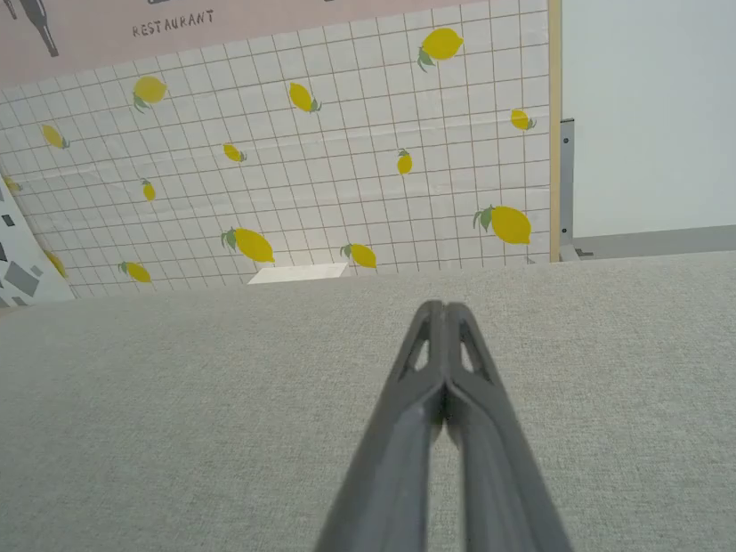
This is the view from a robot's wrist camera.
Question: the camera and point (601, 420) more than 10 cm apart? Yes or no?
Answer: yes

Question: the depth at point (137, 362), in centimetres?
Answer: 38.8 cm

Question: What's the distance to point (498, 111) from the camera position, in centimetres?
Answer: 79.6 cm

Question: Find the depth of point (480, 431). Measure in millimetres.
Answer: 71 mm

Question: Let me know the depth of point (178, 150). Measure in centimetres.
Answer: 100.7 cm

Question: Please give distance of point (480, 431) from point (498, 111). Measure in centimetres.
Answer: 83.0 cm

